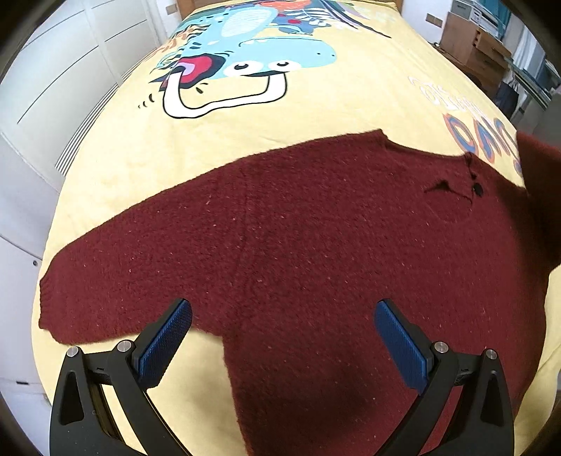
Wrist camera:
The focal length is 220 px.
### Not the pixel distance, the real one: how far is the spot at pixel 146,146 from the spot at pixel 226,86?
Roughly 18.7 cm.

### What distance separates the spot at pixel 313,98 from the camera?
Roughly 30.3 cm.

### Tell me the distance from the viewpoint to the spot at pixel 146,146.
Roughly 29.1 cm.

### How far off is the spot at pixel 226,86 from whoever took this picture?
Roughly 33.4 cm.

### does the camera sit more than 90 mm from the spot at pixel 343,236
Yes.

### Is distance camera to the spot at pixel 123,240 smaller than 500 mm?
Yes.

